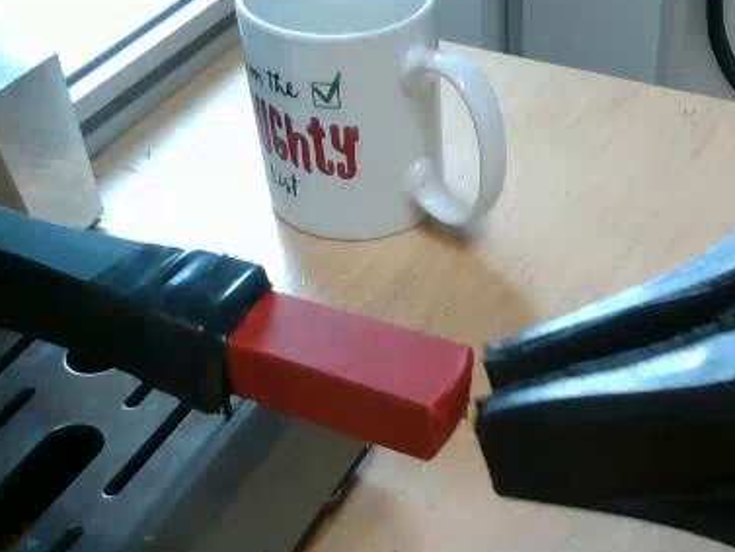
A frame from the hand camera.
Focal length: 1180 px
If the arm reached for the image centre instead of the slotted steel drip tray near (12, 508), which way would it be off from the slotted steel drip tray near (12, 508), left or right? right
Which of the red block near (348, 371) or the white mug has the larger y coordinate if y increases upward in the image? the white mug
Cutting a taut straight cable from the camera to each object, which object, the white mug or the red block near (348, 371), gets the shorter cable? the red block
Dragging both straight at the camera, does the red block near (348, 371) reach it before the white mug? yes
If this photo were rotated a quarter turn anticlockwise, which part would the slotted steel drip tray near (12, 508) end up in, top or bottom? bottom
